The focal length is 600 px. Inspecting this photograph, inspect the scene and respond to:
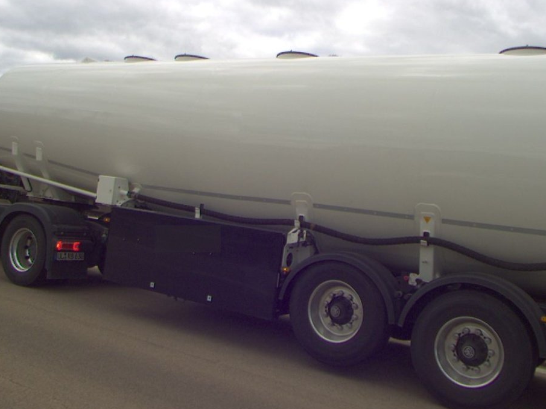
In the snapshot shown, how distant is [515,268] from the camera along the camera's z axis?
5557 millimetres

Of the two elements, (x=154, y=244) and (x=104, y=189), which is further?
(x=104, y=189)

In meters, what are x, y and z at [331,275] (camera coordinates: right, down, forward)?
(0.62, 0.72, 6.33)

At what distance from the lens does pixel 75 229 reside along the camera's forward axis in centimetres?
774

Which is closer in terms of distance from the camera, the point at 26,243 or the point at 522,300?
the point at 522,300

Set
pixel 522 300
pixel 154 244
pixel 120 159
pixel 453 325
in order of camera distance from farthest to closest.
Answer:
pixel 120 159
pixel 154 244
pixel 522 300
pixel 453 325

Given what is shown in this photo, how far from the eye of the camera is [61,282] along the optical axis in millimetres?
7833

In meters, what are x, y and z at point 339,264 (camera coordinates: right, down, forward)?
(0.71, 0.61, 6.33)

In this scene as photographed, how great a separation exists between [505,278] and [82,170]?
5.71m

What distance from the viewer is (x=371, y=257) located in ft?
20.8

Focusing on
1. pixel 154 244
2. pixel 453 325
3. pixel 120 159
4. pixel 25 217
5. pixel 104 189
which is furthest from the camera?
pixel 25 217

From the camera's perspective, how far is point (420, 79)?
5.92m

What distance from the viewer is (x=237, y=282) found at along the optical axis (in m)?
6.45

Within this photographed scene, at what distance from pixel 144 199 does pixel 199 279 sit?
133 centimetres

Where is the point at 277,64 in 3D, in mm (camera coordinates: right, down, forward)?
(58, -1607, 7076)

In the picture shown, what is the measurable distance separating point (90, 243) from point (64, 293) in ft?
3.24

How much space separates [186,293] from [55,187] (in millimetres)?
3608

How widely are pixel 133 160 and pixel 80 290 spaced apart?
200 cm

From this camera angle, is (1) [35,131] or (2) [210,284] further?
(1) [35,131]

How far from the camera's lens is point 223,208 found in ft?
23.1

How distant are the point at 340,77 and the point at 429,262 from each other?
2.09 metres

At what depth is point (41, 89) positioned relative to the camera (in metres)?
8.87

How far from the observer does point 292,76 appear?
6.66 metres
